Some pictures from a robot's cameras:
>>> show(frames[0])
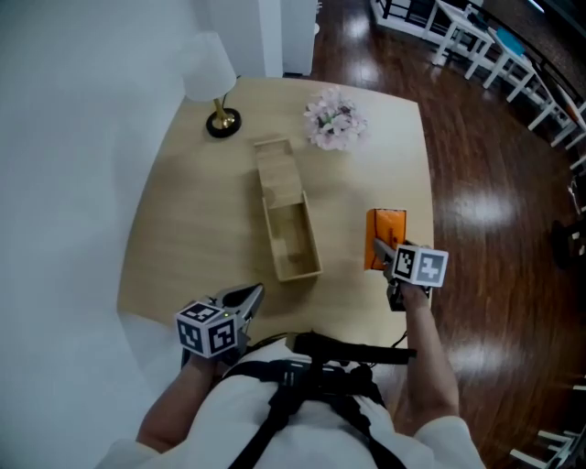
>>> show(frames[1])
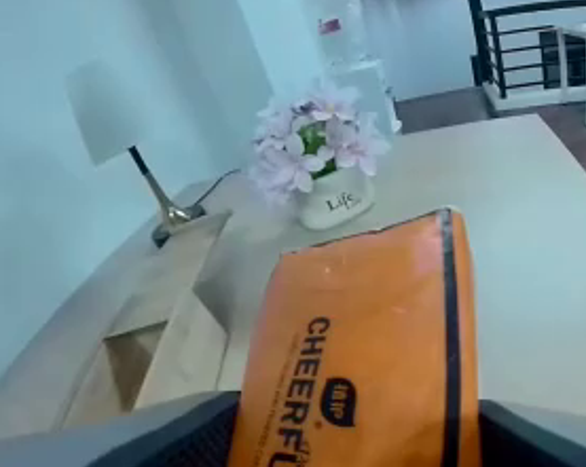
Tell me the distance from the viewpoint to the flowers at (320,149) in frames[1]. The camera sees the flowers at (320,149) in frames[1] at a depth of 372 mm.
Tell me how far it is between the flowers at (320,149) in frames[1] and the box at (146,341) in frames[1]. Between the flowers at (320,149) in frames[1] and the box at (146,341) in frames[1], the distance is 283 mm.
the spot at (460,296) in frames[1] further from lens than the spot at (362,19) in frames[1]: no
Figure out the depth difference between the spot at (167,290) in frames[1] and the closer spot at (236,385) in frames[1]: The extra depth of the spot at (167,290) in frames[1] over the spot at (236,385) in frames[1] is 52 mm.
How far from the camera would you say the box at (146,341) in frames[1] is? The estimated depth of the box at (146,341) in frames[1] from the camera is 318 mm.
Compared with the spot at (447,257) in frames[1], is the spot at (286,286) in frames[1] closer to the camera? no
